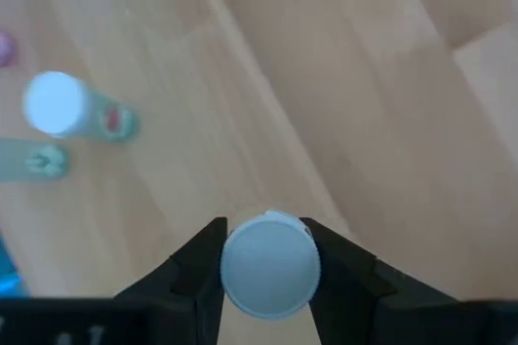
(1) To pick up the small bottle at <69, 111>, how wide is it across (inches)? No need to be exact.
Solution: around 1 in
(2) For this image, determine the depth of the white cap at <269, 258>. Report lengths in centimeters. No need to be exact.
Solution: around 8 cm
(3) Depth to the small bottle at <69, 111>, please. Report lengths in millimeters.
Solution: around 132 mm
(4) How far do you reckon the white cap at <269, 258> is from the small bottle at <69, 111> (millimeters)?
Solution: around 105 mm
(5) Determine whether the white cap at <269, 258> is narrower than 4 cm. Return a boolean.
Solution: true
